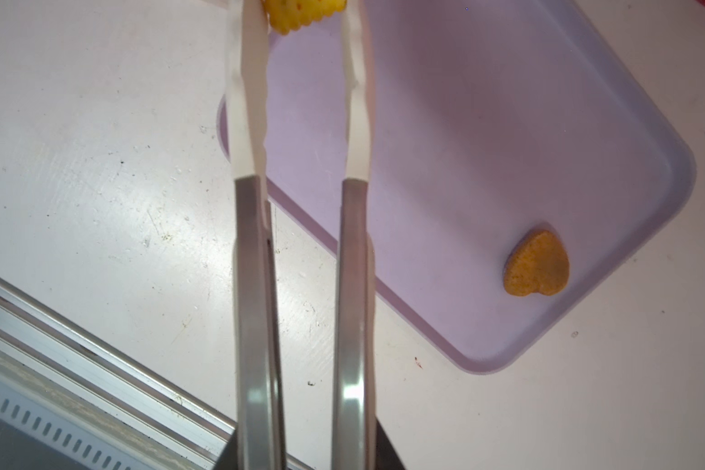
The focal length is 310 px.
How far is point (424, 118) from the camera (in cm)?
23.1
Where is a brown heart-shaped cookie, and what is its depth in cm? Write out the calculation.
Position in the image: (539, 268)
Edge pixels: (506, 262), (569, 262)
Size in pixels = 569 - 506 = 63 px
True size ≈ 4.9 cm
Distance from the camera = focal length × true size / size in pixels = 310 × 4.9 / 63 = 24.1 cm
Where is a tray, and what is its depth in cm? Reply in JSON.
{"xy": [523, 135], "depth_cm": 23.4}
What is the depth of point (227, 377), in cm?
29.0
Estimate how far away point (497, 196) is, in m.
0.245
